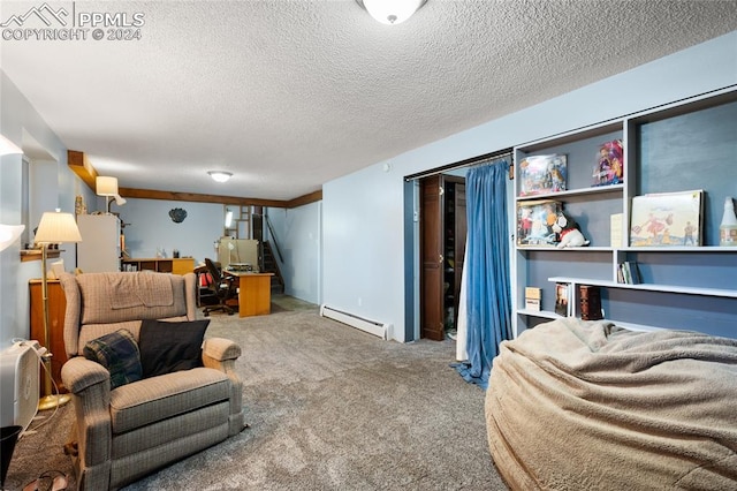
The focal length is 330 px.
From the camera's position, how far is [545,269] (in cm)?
288

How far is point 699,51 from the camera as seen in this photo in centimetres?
198

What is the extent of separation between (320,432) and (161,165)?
4632 millimetres

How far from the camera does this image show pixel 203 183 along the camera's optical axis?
641 cm

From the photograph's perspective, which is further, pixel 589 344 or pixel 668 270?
pixel 668 270

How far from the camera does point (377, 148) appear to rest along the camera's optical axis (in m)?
4.07

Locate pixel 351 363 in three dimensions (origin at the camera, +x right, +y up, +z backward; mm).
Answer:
(-179, -1262, -3529)

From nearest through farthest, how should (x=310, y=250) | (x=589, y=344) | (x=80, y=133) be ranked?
(x=589, y=344) → (x=80, y=133) → (x=310, y=250)

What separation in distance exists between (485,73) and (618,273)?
1674mm

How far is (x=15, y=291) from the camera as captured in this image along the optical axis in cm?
247

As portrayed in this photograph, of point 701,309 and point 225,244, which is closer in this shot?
point 701,309

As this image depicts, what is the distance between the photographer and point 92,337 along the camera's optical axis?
2.14 m

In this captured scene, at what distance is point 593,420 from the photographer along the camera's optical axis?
135 centimetres

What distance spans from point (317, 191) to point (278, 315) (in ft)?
8.76

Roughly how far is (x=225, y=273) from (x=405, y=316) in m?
4.34

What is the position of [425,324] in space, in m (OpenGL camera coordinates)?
(0.79, -1.09, -4.56)

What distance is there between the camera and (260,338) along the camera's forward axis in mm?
4531

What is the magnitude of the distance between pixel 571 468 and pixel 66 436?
116 inches

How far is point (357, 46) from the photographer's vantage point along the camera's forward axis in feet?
6.45

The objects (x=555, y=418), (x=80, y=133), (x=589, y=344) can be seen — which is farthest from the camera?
(x=80, y=133)

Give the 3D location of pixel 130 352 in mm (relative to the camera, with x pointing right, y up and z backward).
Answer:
(-1509, -676, -2094)

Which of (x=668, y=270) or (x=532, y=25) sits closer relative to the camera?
(x=532, y=25)

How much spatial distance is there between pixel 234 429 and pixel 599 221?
2.99 metres
